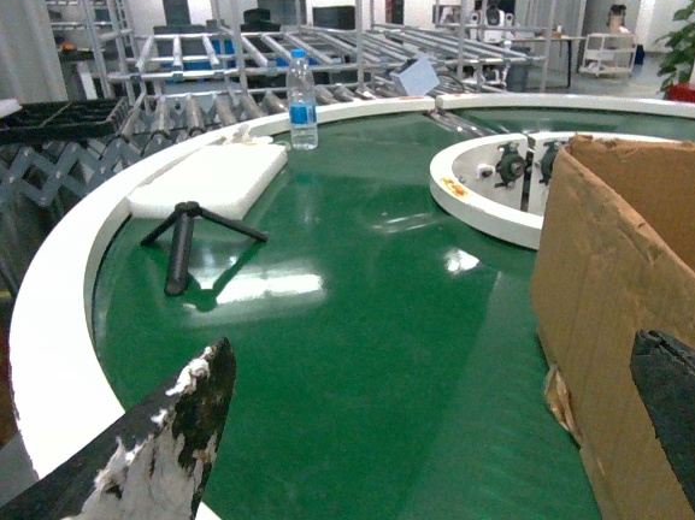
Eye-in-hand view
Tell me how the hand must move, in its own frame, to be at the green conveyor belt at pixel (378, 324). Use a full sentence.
Move the gripper 2.8 cm to the left, 27.6 cm down and 33.5 cm forward.

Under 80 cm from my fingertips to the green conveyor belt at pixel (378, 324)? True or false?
true

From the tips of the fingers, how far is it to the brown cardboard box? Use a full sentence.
The separation between the fingertips and the brown cardboard box measures 44.2 cm.

